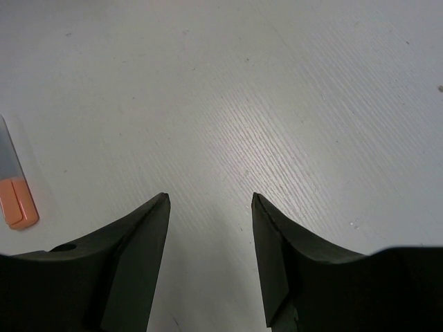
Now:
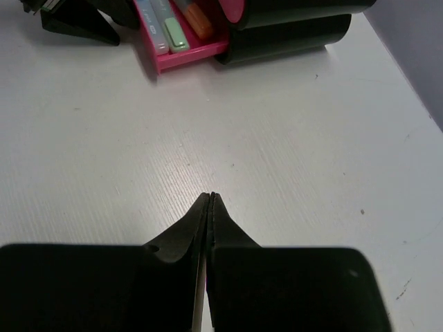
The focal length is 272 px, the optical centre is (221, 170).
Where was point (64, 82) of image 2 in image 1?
[49, 11]
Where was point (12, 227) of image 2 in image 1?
[28, 161]
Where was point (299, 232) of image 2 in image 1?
[343, 128]
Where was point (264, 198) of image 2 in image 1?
[291, 93]
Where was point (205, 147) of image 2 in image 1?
[209, 46]
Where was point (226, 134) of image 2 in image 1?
[233, 26]
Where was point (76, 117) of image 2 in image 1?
[67, 45]
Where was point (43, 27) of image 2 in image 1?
out of view
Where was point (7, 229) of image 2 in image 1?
[24, 164]
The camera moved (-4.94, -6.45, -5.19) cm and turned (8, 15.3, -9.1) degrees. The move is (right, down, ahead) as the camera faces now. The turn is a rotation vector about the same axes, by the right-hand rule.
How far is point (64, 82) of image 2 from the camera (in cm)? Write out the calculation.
Same point in image 1: (49, 11)
Lens distortion: small
With the camera's turn undone = (49, 11) rotated by (-8, -15.3, 9.1) degrees = (-22, -3)
Disparity in x = -22 - 64 = -86 px
Pixels from centre = -22 - 221 = -243 px
Depth = (focal length · move right - pixels from centre · move ahead) / disparity = (272 · (-4.94) - (-243) · (-5.19)) / (-86) = (-1343.68 - 1261.17) / (-86) = -2604.85 / (-86) = 30.3 cm
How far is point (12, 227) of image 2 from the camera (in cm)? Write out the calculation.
Same point in image 1: (28, 161)
Lens distortion: small
With the camera's turn undone = (28, 161) rotated by (-8, -15.3, 9.1) degrees = (-107, 156)
Disparity in x = -107 - 12 = -119 px
Pixels from centre = -107 - 221 = -328 px
Depth = (focal length · move right - pixels from centre · move ahead) / disparity = (272 · (-4.94) - (-328) · (-5.19)) / (-119) = (-1343.68 - 1702.32) / (-119) = -3046 / (-119) = 25.6 cm
